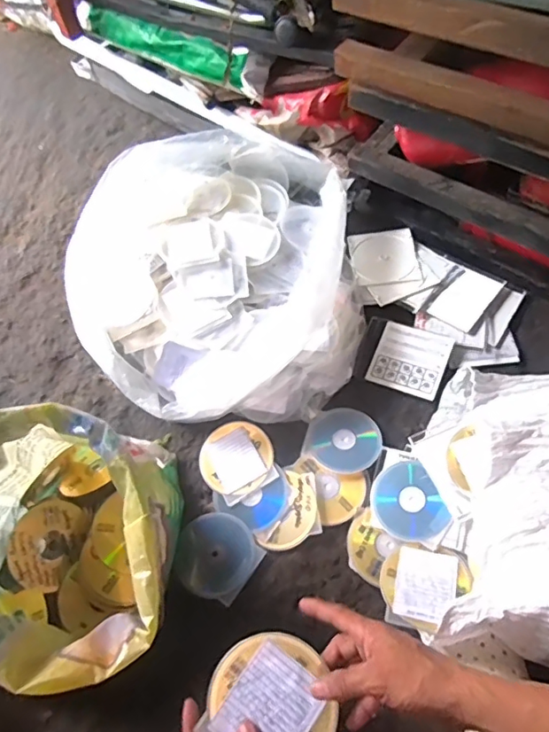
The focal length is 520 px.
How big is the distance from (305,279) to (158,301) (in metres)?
0.26

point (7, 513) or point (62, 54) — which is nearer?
point (7, 513)

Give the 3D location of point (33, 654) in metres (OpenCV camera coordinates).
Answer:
(-0.249, 0.297, 0.541)

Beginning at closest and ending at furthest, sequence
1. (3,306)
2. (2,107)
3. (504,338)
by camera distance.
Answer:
(504,338) → (3,306) → (2,107)

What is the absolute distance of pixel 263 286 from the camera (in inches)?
37.37

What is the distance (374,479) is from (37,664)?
506 millimetres

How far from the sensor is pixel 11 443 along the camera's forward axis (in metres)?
0.67

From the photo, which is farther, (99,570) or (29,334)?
(29,334)

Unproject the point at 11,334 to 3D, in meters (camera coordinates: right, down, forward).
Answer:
(-0.496, -0.059, 0.989)

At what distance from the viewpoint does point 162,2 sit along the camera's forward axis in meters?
1.03

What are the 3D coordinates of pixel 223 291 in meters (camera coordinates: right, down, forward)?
(-0.090, -0.132, 0.924)

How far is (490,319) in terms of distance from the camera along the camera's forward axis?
0.94 meters

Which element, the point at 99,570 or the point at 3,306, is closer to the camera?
the point at 99,570

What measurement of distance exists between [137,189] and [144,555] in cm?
68.7

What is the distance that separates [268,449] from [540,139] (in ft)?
1.93

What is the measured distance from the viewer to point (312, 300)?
34.18 inches

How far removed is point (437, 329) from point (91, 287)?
61.2 centimetres

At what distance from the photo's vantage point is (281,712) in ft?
1.61

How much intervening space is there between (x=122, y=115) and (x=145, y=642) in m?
1.17

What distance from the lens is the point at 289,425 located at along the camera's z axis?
87.2 cm

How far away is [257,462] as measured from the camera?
2.742 ft

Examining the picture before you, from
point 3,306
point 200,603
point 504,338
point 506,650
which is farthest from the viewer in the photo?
point 3,306

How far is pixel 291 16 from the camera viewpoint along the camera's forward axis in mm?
862
